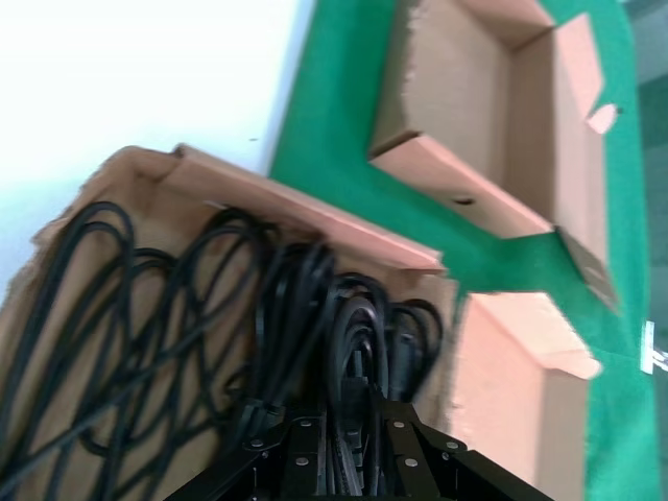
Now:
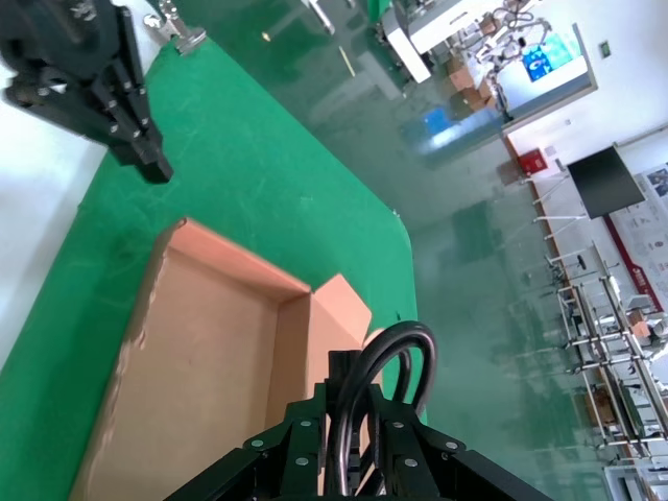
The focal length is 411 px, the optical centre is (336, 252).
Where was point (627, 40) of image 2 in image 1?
out of view
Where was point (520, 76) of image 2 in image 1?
out of view
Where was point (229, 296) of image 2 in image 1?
[468, 28]
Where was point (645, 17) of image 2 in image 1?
out of view
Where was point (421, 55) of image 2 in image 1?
out of view
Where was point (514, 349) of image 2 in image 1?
out of view
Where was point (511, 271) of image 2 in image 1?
out of view
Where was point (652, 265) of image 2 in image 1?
out of view
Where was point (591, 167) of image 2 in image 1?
out of view
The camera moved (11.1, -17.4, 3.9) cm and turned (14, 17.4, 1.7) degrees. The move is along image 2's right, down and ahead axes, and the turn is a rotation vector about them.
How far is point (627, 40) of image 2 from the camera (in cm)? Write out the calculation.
Same point in image 1: out of view, so can't triangulate
Estimated depth ~ 533.4 cm
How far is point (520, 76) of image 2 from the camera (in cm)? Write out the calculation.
Same point in image 1: out of view, so can't triangulate
Estimated depth ~ 590.0 cm
